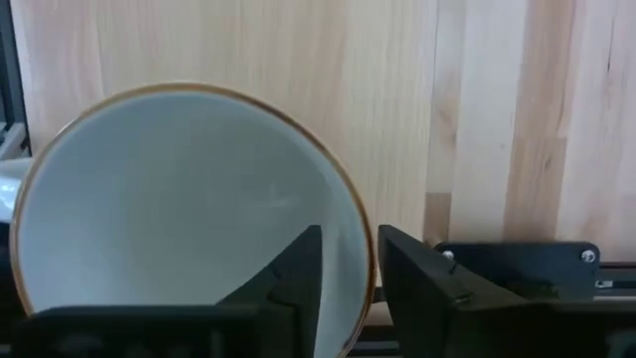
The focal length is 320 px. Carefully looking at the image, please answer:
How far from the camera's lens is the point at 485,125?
0.791 ft

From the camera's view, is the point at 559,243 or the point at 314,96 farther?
the point at 559,243

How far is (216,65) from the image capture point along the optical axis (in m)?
0.204

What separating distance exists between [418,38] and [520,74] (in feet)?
0.328

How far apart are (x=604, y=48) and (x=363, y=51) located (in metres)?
0.188

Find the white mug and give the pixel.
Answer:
(189,219)

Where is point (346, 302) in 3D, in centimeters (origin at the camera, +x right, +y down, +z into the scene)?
(0.9, 3.9, 10.4)

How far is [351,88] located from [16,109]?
0.770 ft

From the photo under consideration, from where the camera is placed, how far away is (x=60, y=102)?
0.733ft

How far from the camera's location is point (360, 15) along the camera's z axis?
188mm

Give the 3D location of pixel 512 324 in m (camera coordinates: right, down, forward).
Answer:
(0.026, 0.019, 0.043)

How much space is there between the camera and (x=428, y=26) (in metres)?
0.190

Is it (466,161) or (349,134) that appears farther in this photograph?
(466,161)

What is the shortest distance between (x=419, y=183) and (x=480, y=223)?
86mm

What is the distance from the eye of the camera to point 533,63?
234mm

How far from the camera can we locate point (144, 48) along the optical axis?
0.689 feet

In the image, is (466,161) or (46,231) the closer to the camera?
(46,231)

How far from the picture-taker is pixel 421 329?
7.1 centimetres
